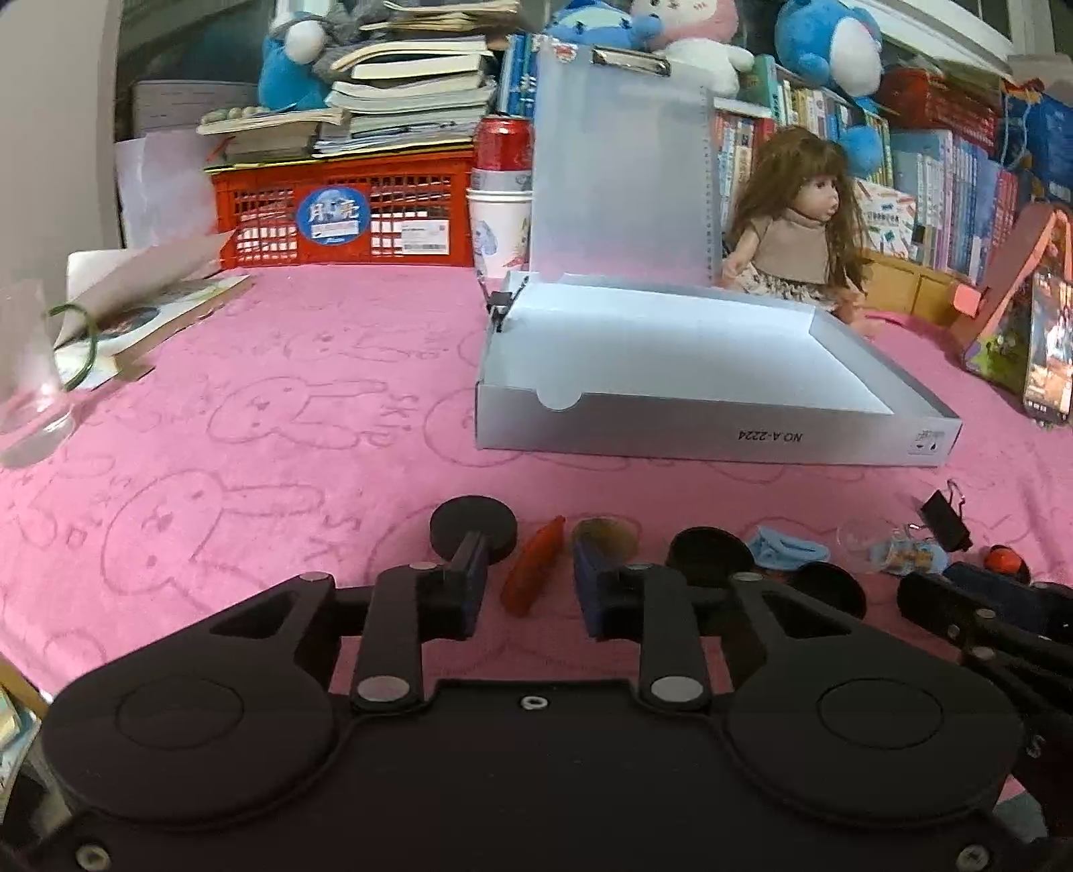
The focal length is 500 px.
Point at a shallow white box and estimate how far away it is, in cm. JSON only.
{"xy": [590, 364], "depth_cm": 33.3}
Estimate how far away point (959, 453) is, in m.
0.27
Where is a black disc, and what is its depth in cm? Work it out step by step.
Location: (460, 516)
Edges: (429, 525), (517, 532)
Span in the image = √((517 - 429)² + (532 - 525)²) = 88 px
Real span ≈ 3.4 cm
Distance = focal length × real span / span in the image = 500 × 3.4 / 88 = 19.3 cm
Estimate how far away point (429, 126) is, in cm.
49.6
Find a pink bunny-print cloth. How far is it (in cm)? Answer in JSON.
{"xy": [300, 431], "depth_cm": 24.7}
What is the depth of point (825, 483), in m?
0.23
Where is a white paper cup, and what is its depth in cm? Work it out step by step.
Location: (497, 216)
Edges: (471, 233), (529, 236)
Span in the image = √((529 - 471)² + (236 - 233)²) = 58 px
Real span ≈ 6.4 cm
Distance = focal length × real span / span in the image = 500 × 6.4 / 58 = 55.2 cm
